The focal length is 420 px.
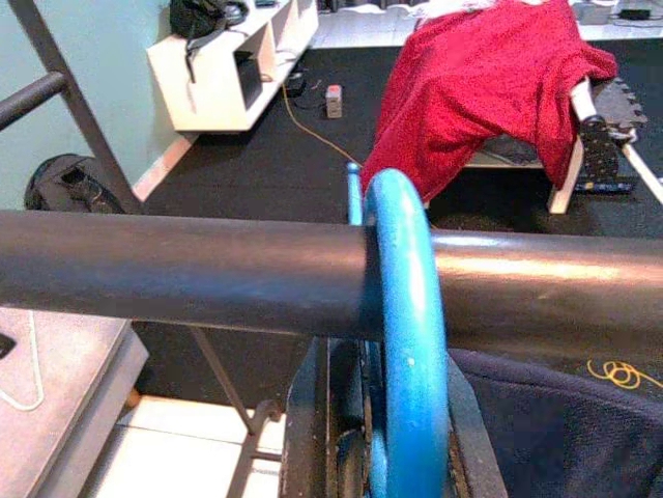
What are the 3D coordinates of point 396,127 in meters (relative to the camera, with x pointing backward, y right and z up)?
(-1.287, 0.199, 0.361)

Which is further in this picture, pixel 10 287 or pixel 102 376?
pixel 102 376

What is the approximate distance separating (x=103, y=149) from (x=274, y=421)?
76.4 centimetres

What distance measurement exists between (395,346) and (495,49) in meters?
1.424

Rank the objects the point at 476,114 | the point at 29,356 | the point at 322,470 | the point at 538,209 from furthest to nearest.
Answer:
the point at 538,209, the point at 476,114, the point at 29,356, the point at 322,470

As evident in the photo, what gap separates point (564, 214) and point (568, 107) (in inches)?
20.02

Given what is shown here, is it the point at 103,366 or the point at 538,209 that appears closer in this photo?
the point at 103,366

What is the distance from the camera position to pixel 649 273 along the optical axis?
0.073 m

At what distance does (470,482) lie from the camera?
6.6cm

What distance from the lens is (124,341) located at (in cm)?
89.8

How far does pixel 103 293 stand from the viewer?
0.255 ft

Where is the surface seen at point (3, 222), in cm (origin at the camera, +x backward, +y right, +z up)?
(-8.4, -6.6, 0.4)

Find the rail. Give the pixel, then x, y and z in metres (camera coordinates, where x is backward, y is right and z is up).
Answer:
(185, 276), at (-0.076, -0.027, -0.006)

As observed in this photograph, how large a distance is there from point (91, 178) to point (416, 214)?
1.407 meters

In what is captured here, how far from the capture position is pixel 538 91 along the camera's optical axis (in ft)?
3.620

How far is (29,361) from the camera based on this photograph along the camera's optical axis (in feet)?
2.449

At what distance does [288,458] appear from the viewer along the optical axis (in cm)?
6.6

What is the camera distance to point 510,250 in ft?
0.250
